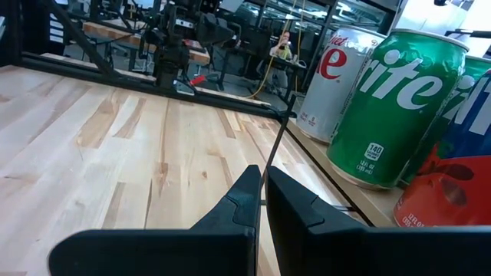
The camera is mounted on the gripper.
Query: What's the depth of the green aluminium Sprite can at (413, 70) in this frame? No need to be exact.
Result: 7 in
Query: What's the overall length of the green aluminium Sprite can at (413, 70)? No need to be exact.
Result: 5 in
